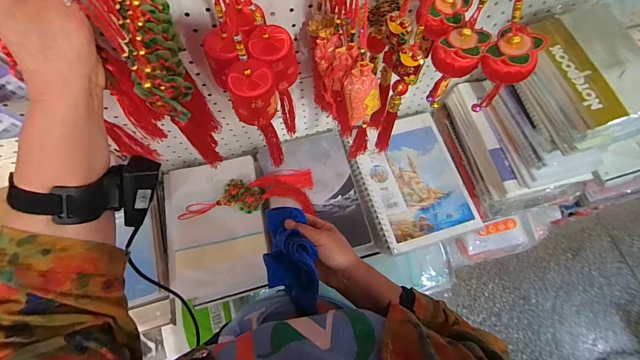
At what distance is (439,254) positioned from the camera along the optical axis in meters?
0.859

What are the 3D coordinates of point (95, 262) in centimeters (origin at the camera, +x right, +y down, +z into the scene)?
(-21.1, 7.7, 30.6)

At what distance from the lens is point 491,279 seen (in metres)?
1.404

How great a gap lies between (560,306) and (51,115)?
176.9cm

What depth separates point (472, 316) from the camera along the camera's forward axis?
1.358m

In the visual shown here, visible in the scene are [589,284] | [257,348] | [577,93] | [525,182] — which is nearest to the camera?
[257,348]

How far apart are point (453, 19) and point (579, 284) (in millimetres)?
1539

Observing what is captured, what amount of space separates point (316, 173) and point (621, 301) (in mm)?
1558

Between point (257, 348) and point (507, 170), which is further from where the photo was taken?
point (507, 170)

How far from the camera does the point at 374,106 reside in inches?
14.48

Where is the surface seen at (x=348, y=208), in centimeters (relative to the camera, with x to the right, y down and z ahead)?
(5.8, 5.7, 66.0)

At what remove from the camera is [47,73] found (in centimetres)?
23.6

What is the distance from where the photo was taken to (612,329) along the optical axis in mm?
1345

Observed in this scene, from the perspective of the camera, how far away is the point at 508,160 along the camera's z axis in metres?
0.636

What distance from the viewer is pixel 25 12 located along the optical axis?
0.223m

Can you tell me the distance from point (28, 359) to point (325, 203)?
488 millimetres

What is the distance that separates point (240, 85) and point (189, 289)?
1.495 feet

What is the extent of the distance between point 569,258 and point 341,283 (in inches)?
57.21

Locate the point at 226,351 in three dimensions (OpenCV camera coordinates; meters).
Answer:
(-0.095, 0.175, 0.333)

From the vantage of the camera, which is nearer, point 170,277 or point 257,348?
point 257,348

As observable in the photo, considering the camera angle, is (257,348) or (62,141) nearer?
(62,141)

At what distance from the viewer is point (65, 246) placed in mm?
285

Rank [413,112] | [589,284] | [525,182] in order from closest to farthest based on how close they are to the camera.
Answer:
[525,182] → [413,112] → [589,284]
